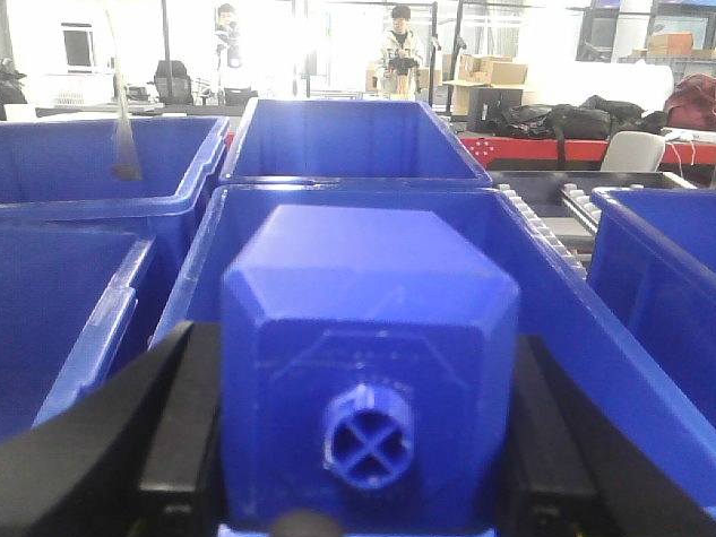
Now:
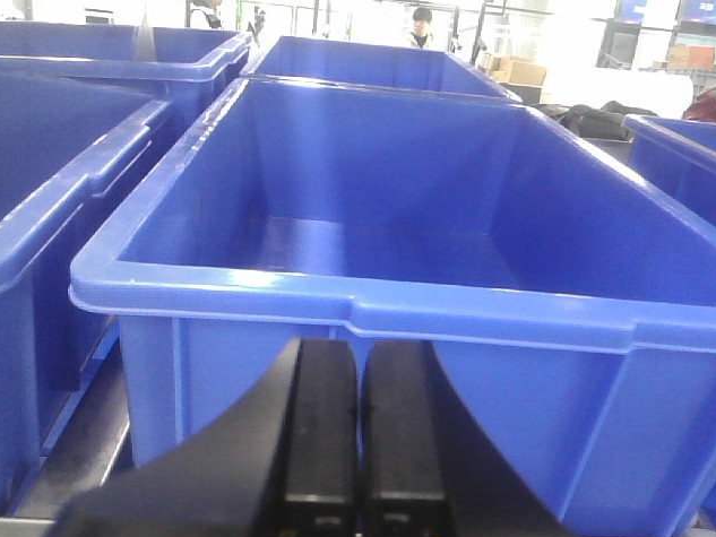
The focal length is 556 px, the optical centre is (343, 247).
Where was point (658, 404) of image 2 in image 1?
out of view
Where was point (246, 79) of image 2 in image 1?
[225, 189]
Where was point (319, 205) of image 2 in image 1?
hidden
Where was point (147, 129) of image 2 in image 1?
[132, 291]
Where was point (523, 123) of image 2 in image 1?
[493, 208]
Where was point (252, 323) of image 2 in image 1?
out of view
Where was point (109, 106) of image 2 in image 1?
[96, 246]
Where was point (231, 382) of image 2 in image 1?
out of view
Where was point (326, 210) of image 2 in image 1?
hidden
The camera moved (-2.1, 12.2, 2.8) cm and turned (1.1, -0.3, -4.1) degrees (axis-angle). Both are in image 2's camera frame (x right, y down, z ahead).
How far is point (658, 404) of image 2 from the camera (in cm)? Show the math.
Same point in image 1: out of view, so can't triangulate
Depth by eye ≈ 27.1 cm
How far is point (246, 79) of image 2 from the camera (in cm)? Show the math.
Same point in image 1: (225, 189)
Lens distortion: small
With the camera's turn undone = (225, 189) rotated by (-1.1, 0.3, 4.1) degrees = (232, 192)
Parallax in y = 192 - 79 = 113 px
Pixels from centre = 192 - 247 = -55 px
Depth = (focal length · move down - pixels from centre · move ahead) / parallax = (556 · 12.2 - (-55) · 2.8) / 113 = (6783.2 - (-154)) / 113 = 6937.2 / 113 = 61.4 cm
